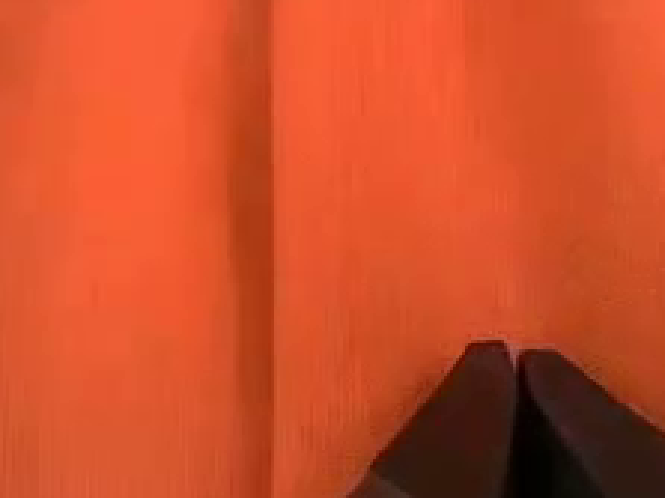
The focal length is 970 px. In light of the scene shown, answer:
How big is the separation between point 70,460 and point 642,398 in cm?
7.0

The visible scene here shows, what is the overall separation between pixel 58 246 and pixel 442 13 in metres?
0.061

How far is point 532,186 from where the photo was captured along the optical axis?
0.121 meters

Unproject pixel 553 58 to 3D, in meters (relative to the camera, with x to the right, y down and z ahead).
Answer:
(0.030, -0.026, 0.128)

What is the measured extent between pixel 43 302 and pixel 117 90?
0.104ft

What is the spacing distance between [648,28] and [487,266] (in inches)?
1.60

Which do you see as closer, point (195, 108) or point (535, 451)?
point (535, 451)

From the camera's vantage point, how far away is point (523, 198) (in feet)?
0.395

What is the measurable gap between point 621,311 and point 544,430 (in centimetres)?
3.1

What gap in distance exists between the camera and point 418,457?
0.078 meters

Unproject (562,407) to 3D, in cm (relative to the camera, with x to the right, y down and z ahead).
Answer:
(2.1, 1.5, 8.8)

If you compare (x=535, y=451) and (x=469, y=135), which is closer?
(x=535, y=451)

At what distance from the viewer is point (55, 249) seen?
13.2cm

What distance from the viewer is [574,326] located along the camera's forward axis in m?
0.113

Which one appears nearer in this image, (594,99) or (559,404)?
(559,404)

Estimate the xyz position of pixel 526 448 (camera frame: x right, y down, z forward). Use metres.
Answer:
(0.019, 0.019, 0.091)

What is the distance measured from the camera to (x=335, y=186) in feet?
0.403

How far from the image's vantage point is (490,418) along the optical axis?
0.086 metres

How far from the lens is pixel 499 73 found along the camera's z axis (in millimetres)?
129

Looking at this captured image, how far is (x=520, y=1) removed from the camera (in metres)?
0.134
